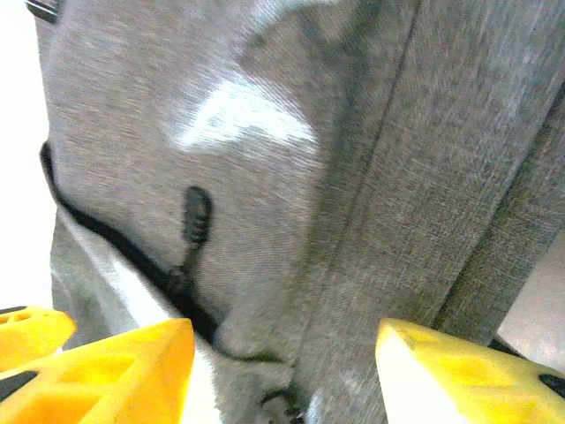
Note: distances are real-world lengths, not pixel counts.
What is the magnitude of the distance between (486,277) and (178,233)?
4.18 inches

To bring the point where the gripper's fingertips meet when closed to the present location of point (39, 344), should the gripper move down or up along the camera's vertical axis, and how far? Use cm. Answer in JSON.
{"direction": "down", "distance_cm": 5.6}

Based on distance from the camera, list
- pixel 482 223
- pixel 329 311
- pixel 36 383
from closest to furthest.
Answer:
pixel 36 383, pixel 482 223, pixel 329 311

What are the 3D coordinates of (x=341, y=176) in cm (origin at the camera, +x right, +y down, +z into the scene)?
(1.7, -1.0, 9.8)

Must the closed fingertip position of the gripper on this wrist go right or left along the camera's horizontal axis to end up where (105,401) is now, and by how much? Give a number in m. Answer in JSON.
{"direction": "left", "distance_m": 0.030}

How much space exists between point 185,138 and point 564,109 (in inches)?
4.16

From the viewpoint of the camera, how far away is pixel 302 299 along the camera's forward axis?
4.43 inches

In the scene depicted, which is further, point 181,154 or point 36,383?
point 181,154

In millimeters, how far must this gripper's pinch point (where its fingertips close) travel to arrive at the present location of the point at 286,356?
31

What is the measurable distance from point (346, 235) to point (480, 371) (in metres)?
0.047

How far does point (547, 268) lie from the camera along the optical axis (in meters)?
0.099

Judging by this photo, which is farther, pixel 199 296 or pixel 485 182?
pixel 199 296

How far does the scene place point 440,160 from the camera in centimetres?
8.4

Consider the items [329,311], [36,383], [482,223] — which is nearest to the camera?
[36,383]

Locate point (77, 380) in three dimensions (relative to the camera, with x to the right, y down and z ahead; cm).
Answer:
(-4.0, 3.3, 6.7)

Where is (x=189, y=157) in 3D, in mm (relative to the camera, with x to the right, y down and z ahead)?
(-33, -19, 123)

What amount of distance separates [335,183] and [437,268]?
3.5 centimetres

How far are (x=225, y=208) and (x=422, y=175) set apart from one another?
64 millimetres

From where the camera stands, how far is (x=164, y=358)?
74 mm

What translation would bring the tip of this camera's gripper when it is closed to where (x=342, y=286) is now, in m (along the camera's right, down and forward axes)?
(0.017, -0.011, 0.012)

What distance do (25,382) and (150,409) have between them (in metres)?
0.022

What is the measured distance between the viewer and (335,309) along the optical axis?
0.355 ft

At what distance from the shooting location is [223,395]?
4.73 inches

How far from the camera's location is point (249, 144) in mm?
106

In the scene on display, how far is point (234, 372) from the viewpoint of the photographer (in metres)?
0.119

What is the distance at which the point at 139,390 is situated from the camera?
6.2 cm

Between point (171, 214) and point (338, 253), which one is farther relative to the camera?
point (171, 214)
